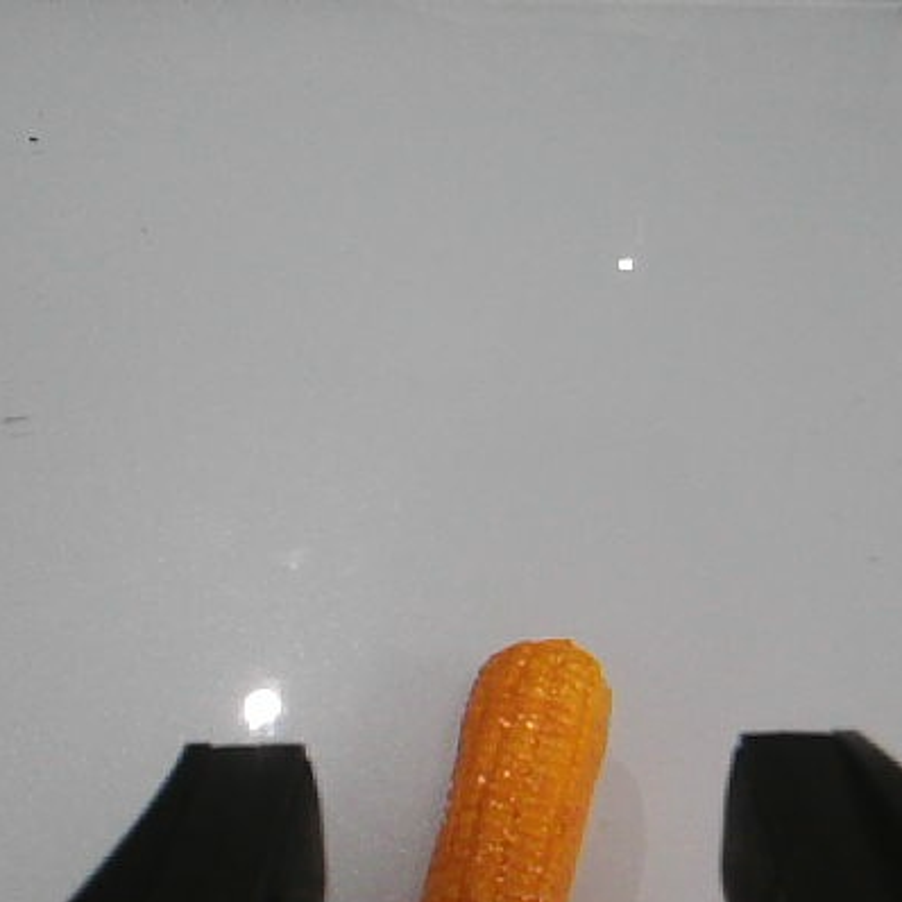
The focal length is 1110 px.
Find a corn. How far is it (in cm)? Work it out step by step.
Position in the image: (535, 724)
Endpoints: (435, 851), (570, 882)
Size in pixels = √((570 − 435)² + (882 − 851)²) = 139 px
Real size ≈ 3.8 cm
Depth = focal length × real size / size in pixels = 1110 × 3.8 / 139 = 30.3 cm
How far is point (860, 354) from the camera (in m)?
0.497
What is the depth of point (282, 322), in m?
0.515
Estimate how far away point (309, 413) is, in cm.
47.6
